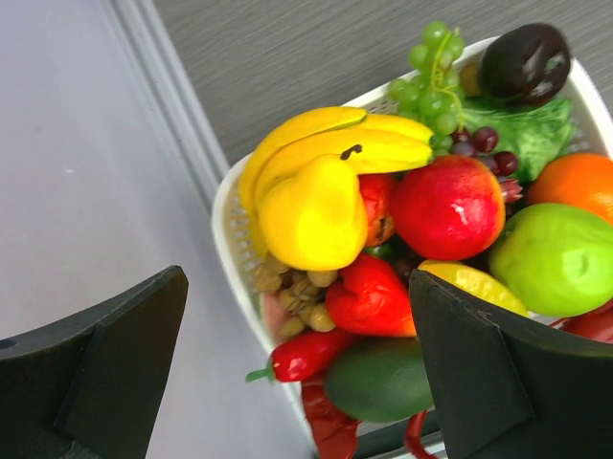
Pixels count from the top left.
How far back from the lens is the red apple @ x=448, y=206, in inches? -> 9.4
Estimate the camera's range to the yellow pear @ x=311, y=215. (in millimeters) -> 228
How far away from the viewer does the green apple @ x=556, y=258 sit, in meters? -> 0.236
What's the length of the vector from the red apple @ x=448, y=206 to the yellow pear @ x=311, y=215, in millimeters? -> 88
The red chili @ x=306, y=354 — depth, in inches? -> 11.5
